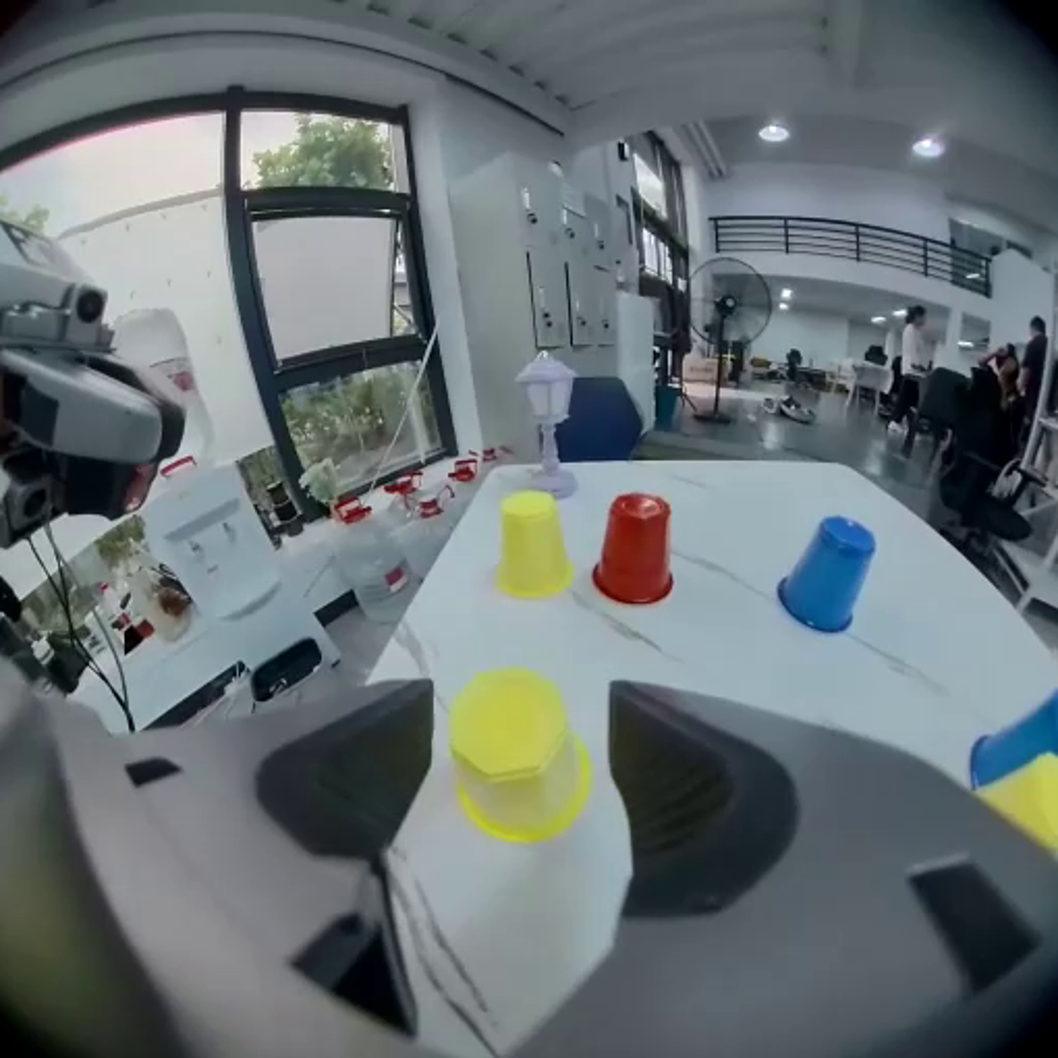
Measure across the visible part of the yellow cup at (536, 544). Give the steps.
True size ≈ 5.4 cm
Endpoints: (500, 544), (563, 544)
Size in the image = 563 − 500 = 63 px
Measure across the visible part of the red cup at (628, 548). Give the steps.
True size ≈ 5.4 cm
Endpoints: (602, 548), (669, 548)
Size in the image = 669 − 602 = 67 px
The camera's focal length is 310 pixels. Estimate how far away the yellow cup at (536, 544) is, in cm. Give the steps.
Depth = focal length × true size / size in the image = 310 × 5.4 / 63 = 26.6 cm
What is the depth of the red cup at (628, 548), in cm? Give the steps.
Depth = focal length × true size / size in the image = 310 × 5.4 / 67 = 25.0 cm
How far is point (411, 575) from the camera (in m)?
1.261
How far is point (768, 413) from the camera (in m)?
2.677
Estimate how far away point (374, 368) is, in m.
1.451
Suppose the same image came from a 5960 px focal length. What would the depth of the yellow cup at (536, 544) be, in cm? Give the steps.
Depth = focal length × true size / size in the image = 5960 × 5.4 / 63 = 510.9 cm
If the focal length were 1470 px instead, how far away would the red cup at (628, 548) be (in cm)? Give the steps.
Depth = focal length × true size / size in the image = 1470 × 5.4 / 67 = 118.5 cm
